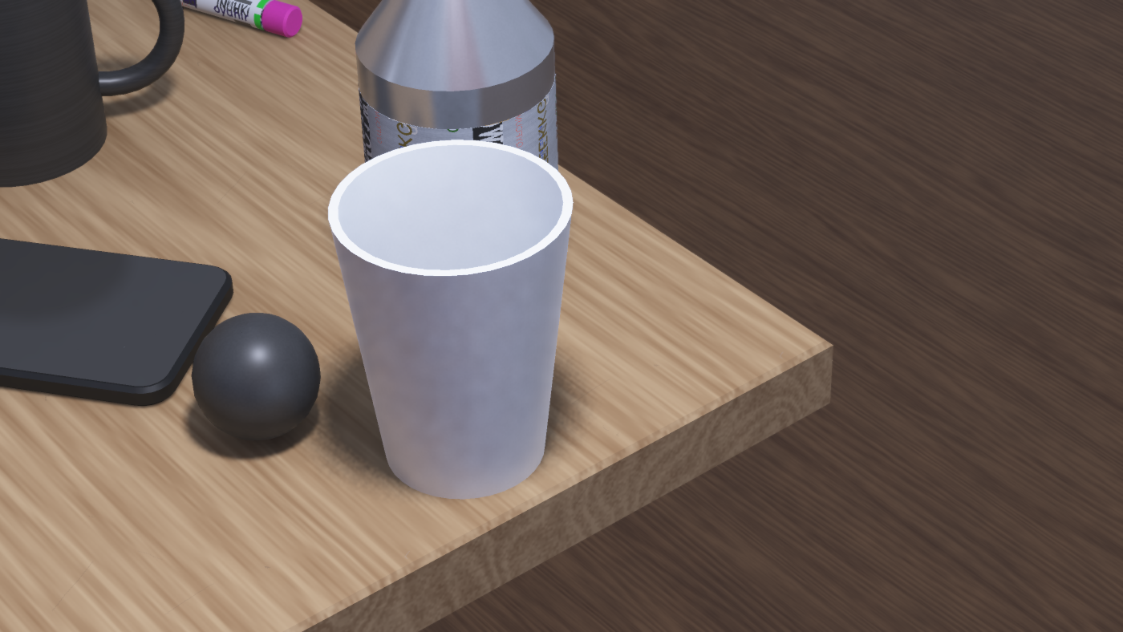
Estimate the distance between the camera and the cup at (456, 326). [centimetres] 73.3 centimetres
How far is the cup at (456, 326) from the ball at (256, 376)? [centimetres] 8.7 centimetres
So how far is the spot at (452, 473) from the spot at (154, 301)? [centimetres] 15.2 centimetres
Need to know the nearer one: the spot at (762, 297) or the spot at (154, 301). the spot at (154, 301)
